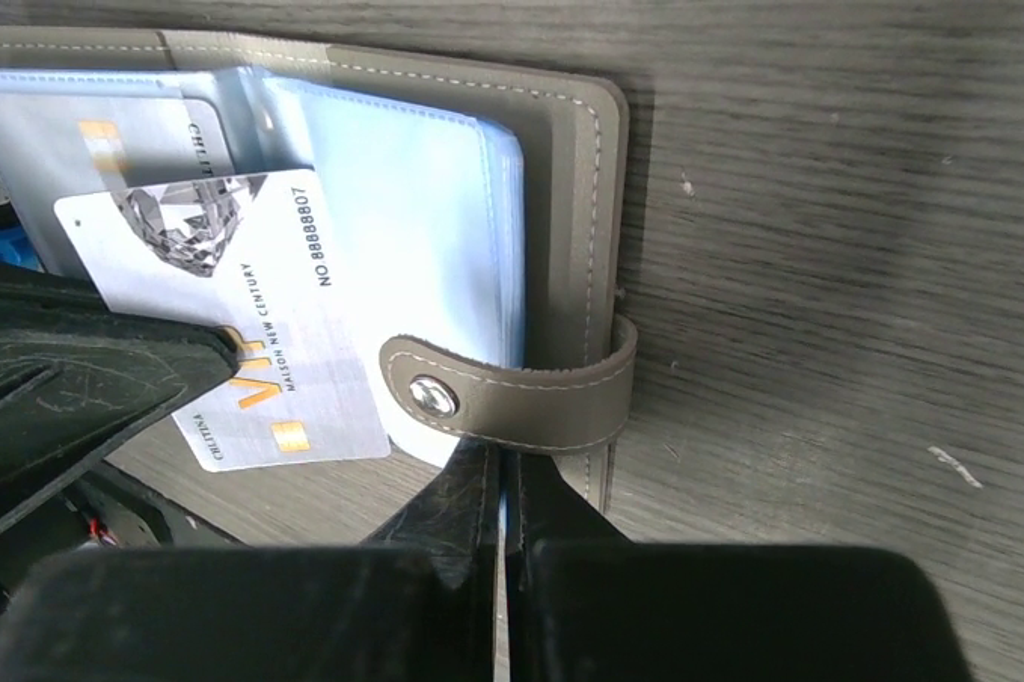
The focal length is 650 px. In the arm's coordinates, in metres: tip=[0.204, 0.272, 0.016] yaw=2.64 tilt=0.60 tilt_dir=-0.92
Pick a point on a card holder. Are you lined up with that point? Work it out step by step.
Card holder: at (561, 112)
Spot straight below the gripper: (521, 422)
Gap right in the image ≈ 0.011 m
Gap up in the image ≈ 0.075 m
Image right, in the arm's axes = (cos(yaw), sin(yaw)) = (cos(2.64), sin(2.64)) = (-0.877, 0.481)
Image up, in the arm's axes = (-sin(yaw), cos(yaw)) = (-0.481, -0.877)
Move = gap right * image right + gap up * image up = 0.011 * (-0.877, 0.481) + 0.075 * (-0.481, -0.877) = (-0.046, -0.060) m
Target = tip + move = (0.204, 0.272) + (-0.046, -0.060) = (0.158, 0.212) m
Length of the move = sqrt((-0.046)^2 + (-0.060)^2) = 0.076 m
Lined up (within 0.02 m)? 0.076 >= 0.02, so no
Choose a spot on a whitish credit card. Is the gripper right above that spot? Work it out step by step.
Whitish credit card: at (211, 252)
Spot straight below the gripper: (521, 422)
Gap right in the image ≈ -0.063 m
Gap up in the image ≈ 0.037 m
Image right, in the arm's axes = (cos(yaw), sin(yaw)) = (cos(2.64), sin(2.64)) = (-0.877, 0.481)
Image up, in the arm's axes = (-sin(yaw), cos(yaw)) = (-0.481, -0.877)
Move = gap right * image right + gap up * image up = -0.063 * (-0.877, 0.481) + 0.037 * (-0.481, -0.877) = (0.037, -0.063) m
Target = tip + move = (0.204, 0.272) + (0.037, -0.063) = (0.241, 0.209) m
Length of the move = sqrt(0.037^2 + (-0.063)^2) = 0.073 m
Lined up (within 0.02 m)? 0.073 >= 0.02, so no
